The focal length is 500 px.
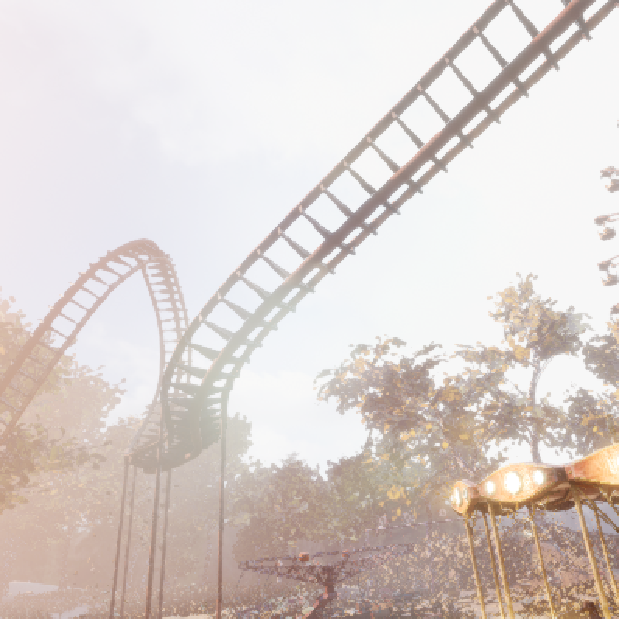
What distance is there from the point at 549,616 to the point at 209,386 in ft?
72.2

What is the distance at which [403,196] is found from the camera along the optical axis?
14623 millimetres

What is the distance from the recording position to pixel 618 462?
747 centimetres

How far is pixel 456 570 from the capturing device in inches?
1902

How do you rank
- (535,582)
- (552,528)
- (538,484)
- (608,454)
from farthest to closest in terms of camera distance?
(552,528) → (535,582) → (538,484) → (608,454)

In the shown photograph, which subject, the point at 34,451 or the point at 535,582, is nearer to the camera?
the point at 34,451

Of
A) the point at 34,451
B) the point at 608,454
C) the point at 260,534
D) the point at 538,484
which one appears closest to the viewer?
the point at 608,454

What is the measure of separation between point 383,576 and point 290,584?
15.6 meters

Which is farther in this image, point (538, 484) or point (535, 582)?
point (535, 582)

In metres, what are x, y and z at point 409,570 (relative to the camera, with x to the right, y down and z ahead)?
(12.13, 30.80, 57.24)

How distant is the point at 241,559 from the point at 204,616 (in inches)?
1123

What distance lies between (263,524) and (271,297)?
205 feet

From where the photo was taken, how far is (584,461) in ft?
25.6

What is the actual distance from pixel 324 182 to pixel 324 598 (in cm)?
2394

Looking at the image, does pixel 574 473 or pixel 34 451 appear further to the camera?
pixel 34 451

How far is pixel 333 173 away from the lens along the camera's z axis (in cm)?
1396

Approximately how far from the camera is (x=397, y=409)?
56864 millimetres

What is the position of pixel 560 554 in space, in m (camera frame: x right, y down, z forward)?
(24.47, 23.75, 45.34)

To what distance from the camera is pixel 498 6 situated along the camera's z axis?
1142 cm

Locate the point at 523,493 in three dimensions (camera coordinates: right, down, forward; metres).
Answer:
(3.87, 3.32, 8.50)

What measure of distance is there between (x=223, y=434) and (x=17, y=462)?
20284mm

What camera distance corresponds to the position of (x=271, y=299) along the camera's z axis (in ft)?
49.8

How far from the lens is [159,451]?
17738mm
